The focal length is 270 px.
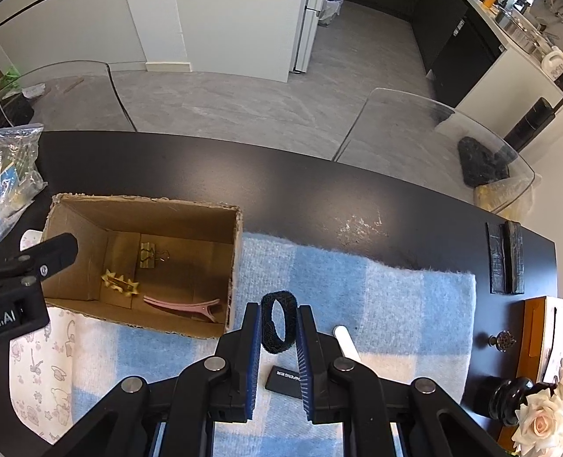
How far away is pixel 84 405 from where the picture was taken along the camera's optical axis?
23.7cm

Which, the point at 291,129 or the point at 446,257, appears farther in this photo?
the point at 291,129

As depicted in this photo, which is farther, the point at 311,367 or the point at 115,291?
the point at 115,291

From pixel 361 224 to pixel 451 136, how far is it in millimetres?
1548

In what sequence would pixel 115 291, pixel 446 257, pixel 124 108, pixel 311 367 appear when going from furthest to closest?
pixel 124 108 > pixel 446 257 > pixel 115 291 > pixel 311 367

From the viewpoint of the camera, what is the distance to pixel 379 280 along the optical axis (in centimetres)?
34.0

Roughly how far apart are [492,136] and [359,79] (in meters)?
0.918

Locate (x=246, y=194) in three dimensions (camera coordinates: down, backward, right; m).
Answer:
(-0.046, -0.358, -0.047)

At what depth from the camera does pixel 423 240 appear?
36.9 cm

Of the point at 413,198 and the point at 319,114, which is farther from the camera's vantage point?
the point at 319,114

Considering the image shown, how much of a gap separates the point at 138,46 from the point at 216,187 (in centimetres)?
158.5

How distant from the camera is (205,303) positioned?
28.8cm

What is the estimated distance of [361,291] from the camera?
13.02 inches

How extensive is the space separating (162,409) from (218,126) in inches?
52.85

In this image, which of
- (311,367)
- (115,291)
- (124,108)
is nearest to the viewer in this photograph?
(311,367)

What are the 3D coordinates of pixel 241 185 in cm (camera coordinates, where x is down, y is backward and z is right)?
(-6.0, -36.2, -5.4)

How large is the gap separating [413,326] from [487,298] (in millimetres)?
170

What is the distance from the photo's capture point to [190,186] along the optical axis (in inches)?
13.89

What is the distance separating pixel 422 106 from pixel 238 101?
3.756 feet

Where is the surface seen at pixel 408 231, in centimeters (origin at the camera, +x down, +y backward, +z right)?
(0.3, -37.0, 18.9)

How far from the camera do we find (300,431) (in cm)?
26.9

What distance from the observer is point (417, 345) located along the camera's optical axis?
31.9 centimetres

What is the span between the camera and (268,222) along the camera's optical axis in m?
0.350
